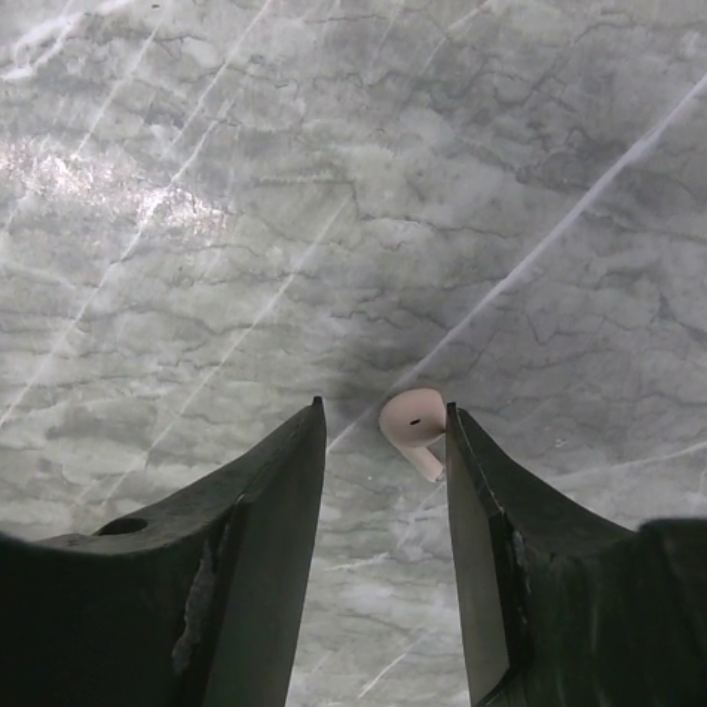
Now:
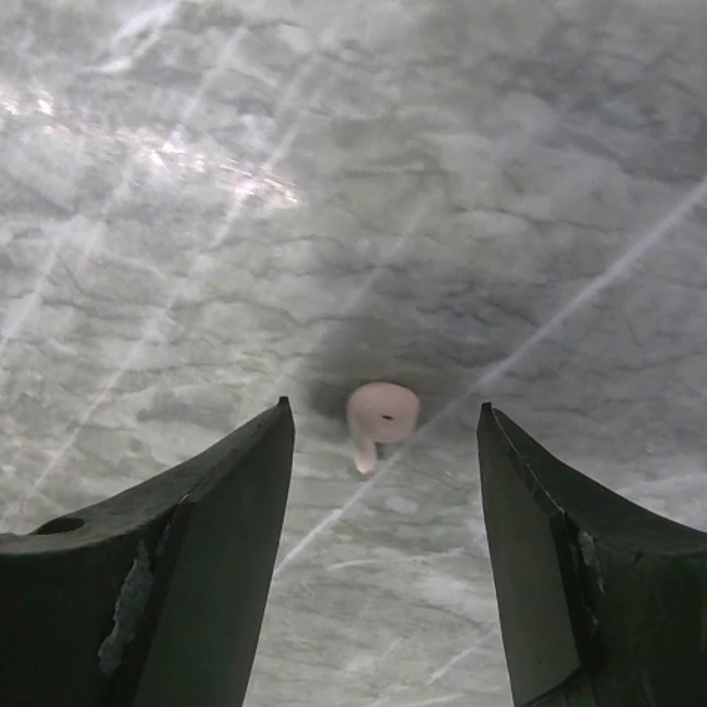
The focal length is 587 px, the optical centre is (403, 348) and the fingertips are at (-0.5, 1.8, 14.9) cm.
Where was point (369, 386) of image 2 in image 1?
[286, 393]
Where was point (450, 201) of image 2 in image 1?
[358, 209]
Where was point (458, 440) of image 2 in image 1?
[377, 444]
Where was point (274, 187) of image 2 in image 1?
[184, 197]
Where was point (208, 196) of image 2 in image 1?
[118, 205]
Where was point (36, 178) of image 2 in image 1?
out of view
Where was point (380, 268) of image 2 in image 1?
[294, 275]
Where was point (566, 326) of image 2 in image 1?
[473, 328]
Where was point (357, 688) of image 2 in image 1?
out of view
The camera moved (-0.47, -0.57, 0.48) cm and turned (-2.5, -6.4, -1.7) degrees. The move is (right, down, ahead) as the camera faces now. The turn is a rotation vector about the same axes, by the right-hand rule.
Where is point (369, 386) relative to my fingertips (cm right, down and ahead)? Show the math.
In image 1: (286, 393)
Lens distortion: small
Corrected for the turn = (286, 393) rotated by (2.5, 6.4, 1.7) degrees = (352, 364)
Parallax in y = 364 − 386 = -22 px
Pixels from centre = 364 − 348 = 16 px
Depth = (focal length × move down − pixels from centre × move ahead) / parallax = (587 × (-0.57) − 16 × 0.48) / (-22) = (-334.59 − 7.68) / (-22) = -342.27 / (-22) = 15.6 cm
Right of the camera = (x − centre x) × depth / focal length = (369 − 403) × 15.6 / 587 = -0.9 cm
Down from the camera = (y − centre y) × depth / focal length = (386 − 348) × 15.6 / 587 = 1.0 cm
Offset = (right, down, depth) − fingertips = (-0.9, 1.0, 15.6) − (-0.5, 1.8, 14.9) = (-0.4, -0.8, 0.7) cm
Is that point where the fingertips would close? maybe
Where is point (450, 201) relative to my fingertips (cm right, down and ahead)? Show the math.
In image 1: (358, 209)
Lens distortion: small
Corrected for the turn = (358, 209) rotated by (2.5, 6.4, 1.7) degrees = (428, 182)
Parallax in x = 428 − 450 = -22 px
Pixels from centre = 428 − 403 = 25 px
Depth = (focal length × move right − pixels from centre × move ahead) / parallax = (587 × (-0.47) − 25 × 0.48) / (-22) = (-275.89 − 12) / (-22) = -287.89 / (-22) = 13.1 cm
Right of the camera = (x − centre x) × depth / focal length = (450 − 403) × 13.1 / 587 = 1.0 cm
Down from the camera = (y − centre y) × depth / focal length = (201 − 348) × 13.1 / 587 = -3.3 cm
Offset = (right, down, depth) − fingertips = (1.0, -3.3, 13.1) − (-0.5, 1.8, 14.9) = (1.5, -5.1, -1.8) cm
Is that point where the fingertips would close? no
